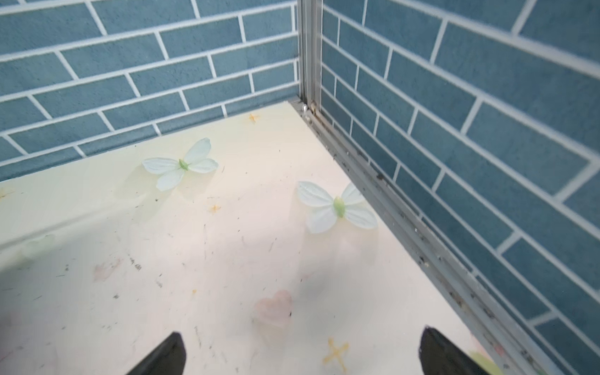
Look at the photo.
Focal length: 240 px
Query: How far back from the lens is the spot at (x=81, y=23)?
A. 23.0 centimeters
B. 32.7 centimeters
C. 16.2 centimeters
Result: B
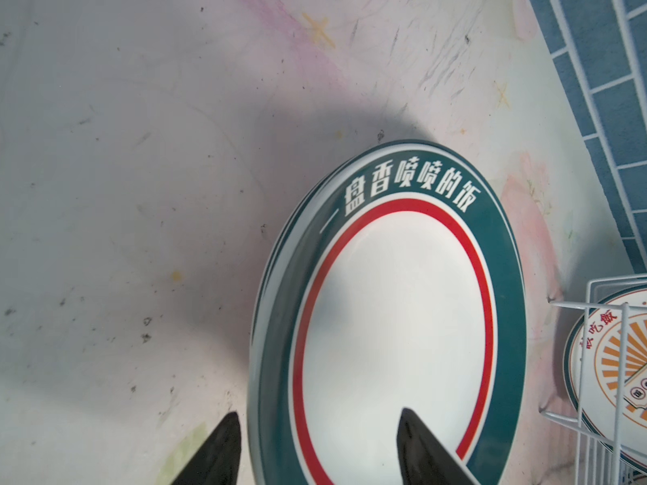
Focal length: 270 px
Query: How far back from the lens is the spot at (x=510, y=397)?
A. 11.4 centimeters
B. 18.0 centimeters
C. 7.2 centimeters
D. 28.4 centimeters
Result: B
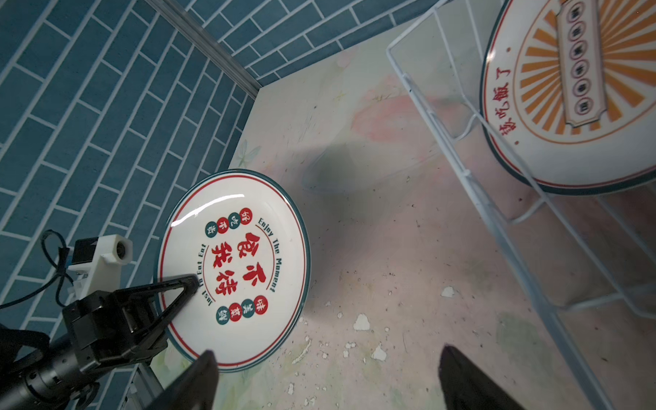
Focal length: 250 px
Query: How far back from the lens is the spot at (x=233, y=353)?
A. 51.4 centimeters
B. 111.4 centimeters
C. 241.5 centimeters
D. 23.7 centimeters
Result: D
